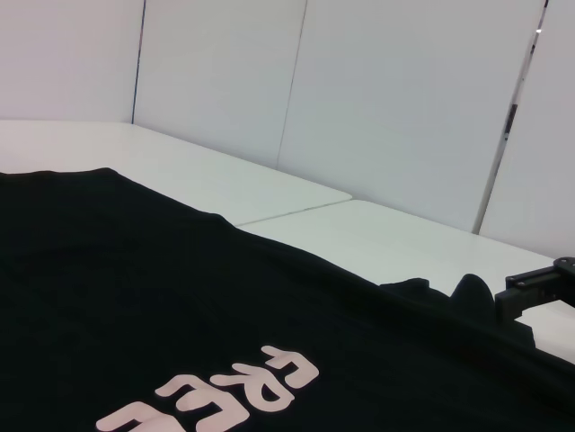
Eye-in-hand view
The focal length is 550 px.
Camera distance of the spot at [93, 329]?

about 36.8 cm

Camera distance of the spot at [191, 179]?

about 82.0 cm

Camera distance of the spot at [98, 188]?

about 66.7 cm

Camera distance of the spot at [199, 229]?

about 59.8 cm

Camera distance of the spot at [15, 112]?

about 97.3 cm

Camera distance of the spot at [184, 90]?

about 109.4 cm

